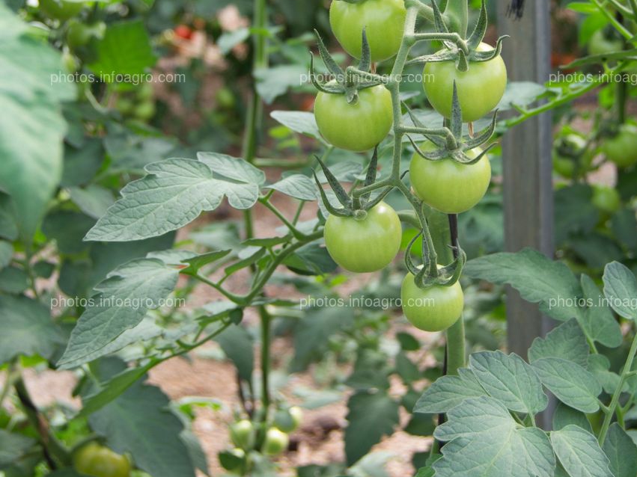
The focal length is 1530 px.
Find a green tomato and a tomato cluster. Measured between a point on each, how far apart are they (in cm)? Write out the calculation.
Green tomato: pixel (468, 84), depth ~ 91.8 cm
Tomato cluster: pixel (373, 120), depth ~ 92.0 cm
Difference across the image ~ 6.1 cm
Depth difference = 92.0 - 91.8 = 0.2 cm
Straight-line distance = sqrt(difference across the image**2 + depth difference**2) = sqrt(6.1**2 + 0.2**2) = 6.1 cm
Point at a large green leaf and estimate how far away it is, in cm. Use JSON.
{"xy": [177, 196], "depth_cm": 95.9}
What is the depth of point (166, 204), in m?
0.952
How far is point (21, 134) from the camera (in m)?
0.628
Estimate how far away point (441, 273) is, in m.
0.952
